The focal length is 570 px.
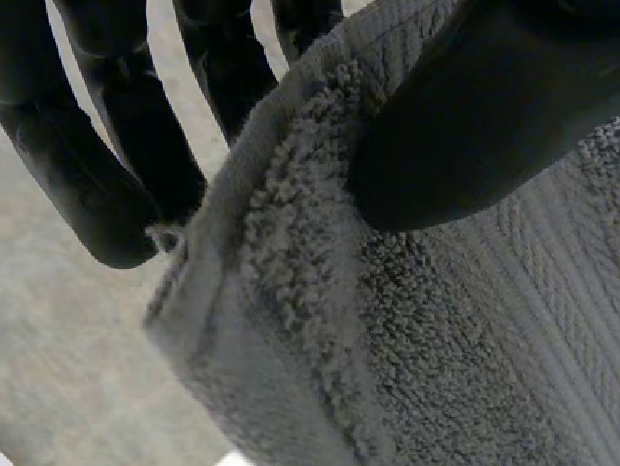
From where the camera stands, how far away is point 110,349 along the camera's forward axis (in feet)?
2.205

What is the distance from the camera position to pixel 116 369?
67.3 cm

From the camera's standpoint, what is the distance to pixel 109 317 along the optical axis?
67.2cm

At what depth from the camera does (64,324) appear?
0.660 m

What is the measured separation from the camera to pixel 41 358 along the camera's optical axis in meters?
0.653

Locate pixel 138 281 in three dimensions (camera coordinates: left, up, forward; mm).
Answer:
(210, -59, 681)

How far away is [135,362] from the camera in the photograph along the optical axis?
67.9cm

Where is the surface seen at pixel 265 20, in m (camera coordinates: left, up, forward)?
(0.056, 0.260, 0.713)

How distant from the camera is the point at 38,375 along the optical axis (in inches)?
25.67

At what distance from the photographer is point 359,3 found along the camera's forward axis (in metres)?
0.751

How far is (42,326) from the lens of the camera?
0.654 meters
